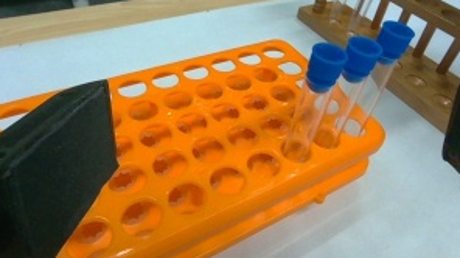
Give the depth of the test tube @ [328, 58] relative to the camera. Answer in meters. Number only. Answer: 0.155
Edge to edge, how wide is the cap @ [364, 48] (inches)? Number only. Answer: 0.5
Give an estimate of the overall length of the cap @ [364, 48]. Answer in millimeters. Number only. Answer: 21
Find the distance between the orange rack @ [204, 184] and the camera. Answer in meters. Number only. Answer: 0.170
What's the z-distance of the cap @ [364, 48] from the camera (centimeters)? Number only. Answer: 15.9
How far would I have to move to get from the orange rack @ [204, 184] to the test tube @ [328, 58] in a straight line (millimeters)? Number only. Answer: 87
